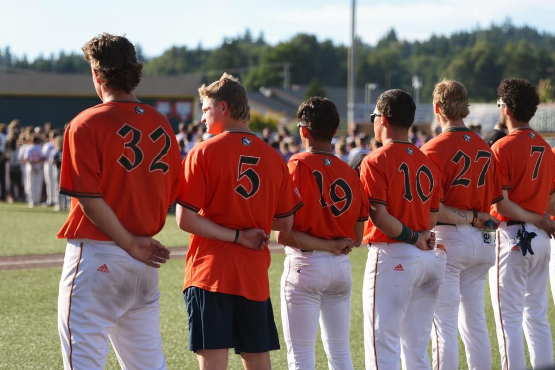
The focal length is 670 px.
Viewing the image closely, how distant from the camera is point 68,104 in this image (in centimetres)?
4512

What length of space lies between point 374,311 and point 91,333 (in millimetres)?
1946

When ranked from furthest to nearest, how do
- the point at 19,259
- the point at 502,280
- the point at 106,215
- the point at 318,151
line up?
1. the point at 19,259
2. the point at 502,280
3. the point at 318,151
4. the point at 106,215

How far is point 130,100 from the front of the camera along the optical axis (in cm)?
358

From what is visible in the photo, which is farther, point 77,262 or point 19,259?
point 19,259

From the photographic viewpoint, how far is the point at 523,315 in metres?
5.53

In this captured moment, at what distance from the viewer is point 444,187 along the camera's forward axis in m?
4.96

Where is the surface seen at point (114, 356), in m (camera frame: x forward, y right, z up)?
(6.17, -1.49, -1.58)

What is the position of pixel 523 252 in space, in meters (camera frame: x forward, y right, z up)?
(5.19, 1.90, -0.52)

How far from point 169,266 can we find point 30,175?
35.4 ft

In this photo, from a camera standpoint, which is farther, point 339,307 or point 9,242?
point 9,242

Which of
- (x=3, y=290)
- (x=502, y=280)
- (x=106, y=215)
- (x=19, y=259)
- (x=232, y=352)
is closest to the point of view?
(x=106, y=215)

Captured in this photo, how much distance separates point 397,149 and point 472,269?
118 cm

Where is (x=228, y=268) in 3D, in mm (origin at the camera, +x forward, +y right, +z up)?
(3879, -284, -479)

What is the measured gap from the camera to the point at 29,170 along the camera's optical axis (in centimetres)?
1989

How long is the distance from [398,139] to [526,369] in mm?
2540

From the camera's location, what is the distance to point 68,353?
133 inches

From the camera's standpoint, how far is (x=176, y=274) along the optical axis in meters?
10.2

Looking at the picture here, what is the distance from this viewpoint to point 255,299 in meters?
3.95

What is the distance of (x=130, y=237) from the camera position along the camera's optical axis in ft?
11.3

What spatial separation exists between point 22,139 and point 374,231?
778 inches

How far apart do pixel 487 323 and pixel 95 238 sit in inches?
220

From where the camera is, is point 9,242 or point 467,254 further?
point 9,242
